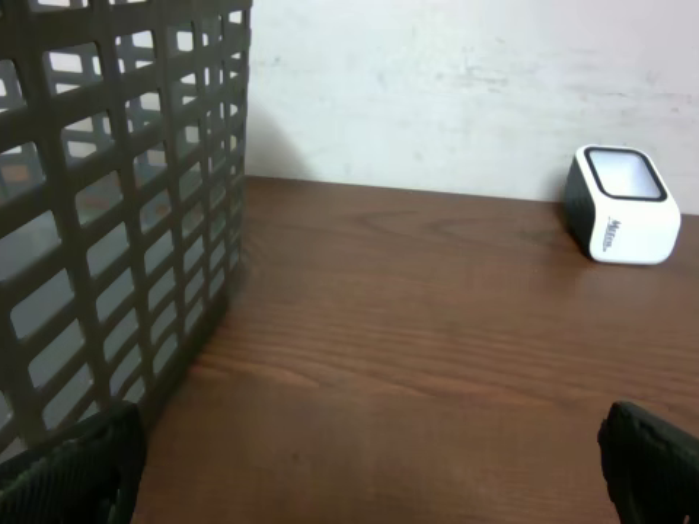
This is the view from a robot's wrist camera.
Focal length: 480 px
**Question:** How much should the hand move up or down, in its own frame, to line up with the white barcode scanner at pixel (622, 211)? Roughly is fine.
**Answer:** 9 cm down

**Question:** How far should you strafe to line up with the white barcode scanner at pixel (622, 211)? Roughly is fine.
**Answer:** 25 cm to the right

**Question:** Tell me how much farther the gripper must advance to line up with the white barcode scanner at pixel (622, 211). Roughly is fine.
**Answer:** 36 cm

